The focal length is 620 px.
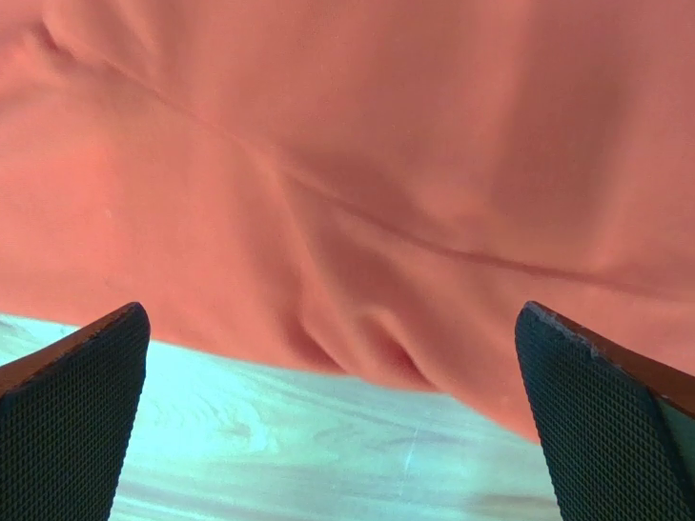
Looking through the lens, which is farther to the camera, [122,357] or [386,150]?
[386,150]

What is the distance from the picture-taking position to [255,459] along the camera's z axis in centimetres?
25.6

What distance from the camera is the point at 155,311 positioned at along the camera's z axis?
232 mm

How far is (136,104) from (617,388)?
0.166 metres

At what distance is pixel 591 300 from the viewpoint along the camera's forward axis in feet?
0.677

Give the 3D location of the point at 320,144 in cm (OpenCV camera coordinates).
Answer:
(-0.9, -3.7, 19.6)

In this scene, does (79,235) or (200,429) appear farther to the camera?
(200,429)

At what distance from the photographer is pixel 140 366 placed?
0.142m

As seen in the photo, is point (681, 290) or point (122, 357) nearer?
point (122, 357)

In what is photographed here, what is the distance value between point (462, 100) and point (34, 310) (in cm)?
18.0

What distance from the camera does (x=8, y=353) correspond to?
251 millimetres

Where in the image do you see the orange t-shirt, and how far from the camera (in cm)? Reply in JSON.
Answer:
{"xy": [380, 84], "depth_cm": 18.5}

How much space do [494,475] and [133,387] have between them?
0.159 meters

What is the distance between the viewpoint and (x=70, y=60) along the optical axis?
195 mm

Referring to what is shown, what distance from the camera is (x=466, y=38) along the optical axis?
0.177 m

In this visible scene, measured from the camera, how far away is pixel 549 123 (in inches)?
7.24

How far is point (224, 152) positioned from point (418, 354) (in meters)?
0.099

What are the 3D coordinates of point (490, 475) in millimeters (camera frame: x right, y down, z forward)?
(56, 84, 243)
